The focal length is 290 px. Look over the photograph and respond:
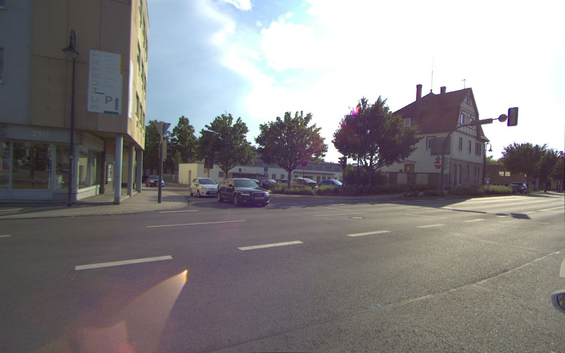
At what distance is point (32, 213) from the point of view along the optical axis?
10192 mm

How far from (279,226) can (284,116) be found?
19578mm

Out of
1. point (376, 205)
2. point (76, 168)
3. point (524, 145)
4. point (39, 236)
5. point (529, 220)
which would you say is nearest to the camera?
point (39, 236)

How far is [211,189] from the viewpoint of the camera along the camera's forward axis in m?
21.0

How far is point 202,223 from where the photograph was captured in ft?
29.5

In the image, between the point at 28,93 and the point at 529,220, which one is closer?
the point at 529,220

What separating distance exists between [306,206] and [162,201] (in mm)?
7579

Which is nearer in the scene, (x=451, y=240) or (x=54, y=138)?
(x=451, y=240)

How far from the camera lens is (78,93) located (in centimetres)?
1203

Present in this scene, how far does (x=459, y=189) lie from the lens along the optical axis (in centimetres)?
2742

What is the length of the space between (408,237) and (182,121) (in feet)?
246

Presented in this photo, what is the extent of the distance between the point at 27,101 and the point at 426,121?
3584cm

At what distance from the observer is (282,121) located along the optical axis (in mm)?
25944

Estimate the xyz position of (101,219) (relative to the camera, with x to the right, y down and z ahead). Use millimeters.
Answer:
(-5911, 1274, 9347)

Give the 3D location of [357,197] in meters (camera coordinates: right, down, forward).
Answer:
(5.31, 1.36, 21.24)

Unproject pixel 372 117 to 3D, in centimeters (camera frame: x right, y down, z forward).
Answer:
(834, -557, 2740)

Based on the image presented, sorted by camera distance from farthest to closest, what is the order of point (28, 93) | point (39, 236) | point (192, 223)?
1. point (28, 93)
2. point (192, 223)
3. point (39, 236)

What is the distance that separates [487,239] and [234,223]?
6779mm

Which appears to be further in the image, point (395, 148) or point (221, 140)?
point (221, 140)

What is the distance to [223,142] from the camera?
36009 millimetres

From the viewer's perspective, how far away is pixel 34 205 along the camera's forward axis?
445 inches

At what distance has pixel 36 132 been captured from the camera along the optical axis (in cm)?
1178

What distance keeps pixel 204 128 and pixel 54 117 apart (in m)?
25.4
